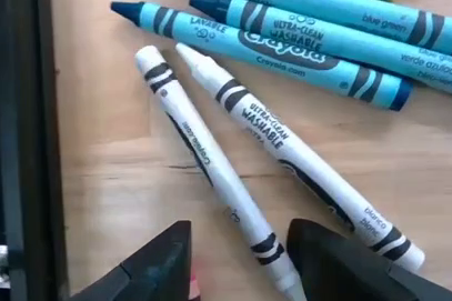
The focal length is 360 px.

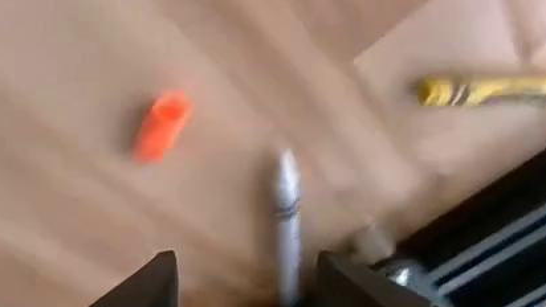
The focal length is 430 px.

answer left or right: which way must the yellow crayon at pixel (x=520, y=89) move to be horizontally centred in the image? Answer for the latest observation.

Left.

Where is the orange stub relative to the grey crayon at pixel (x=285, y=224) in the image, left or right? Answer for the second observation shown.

Left.

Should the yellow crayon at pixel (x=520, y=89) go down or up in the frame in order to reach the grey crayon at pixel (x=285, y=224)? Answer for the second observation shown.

Down.

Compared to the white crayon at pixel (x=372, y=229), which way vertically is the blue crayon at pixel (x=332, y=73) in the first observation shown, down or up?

Up.

